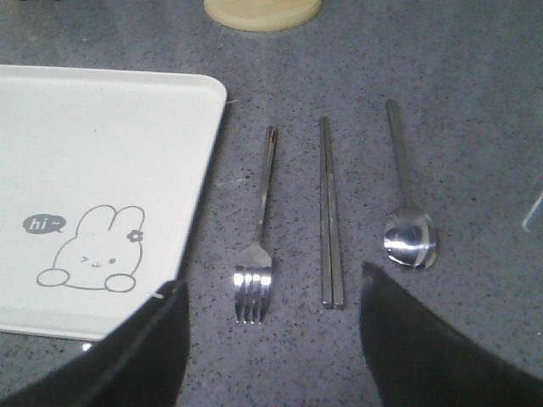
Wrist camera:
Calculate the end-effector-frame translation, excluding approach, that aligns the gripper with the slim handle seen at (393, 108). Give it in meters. right 0.111 meters; up 0.008 meters
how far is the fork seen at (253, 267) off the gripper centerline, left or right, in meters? left 0.015 meters
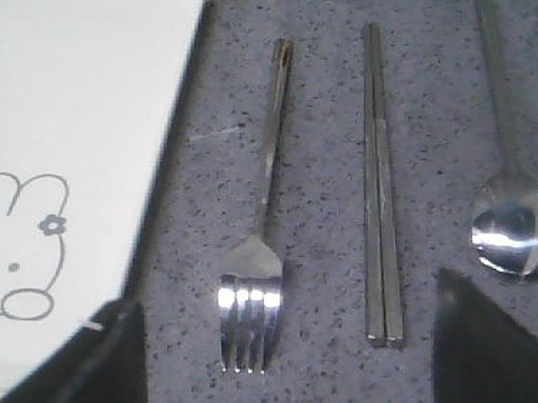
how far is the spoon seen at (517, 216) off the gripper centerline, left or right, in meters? right 0.097 meters
